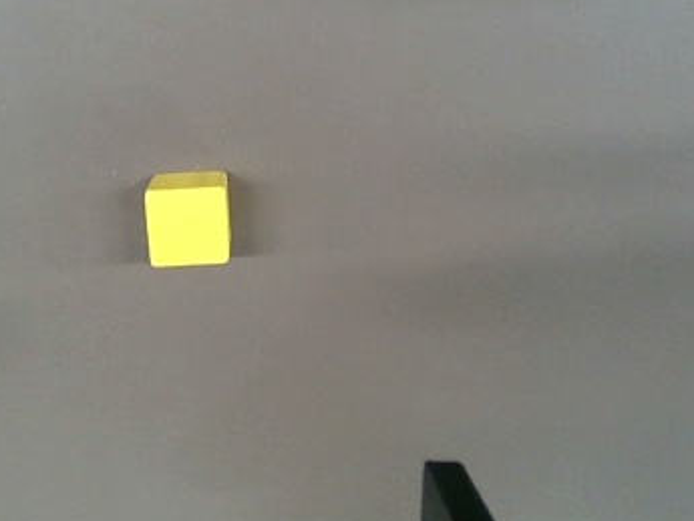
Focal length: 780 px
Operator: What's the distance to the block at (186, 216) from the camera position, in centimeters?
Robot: 47.8 centimeters
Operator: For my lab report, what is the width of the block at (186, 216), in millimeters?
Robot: 52 millimeters
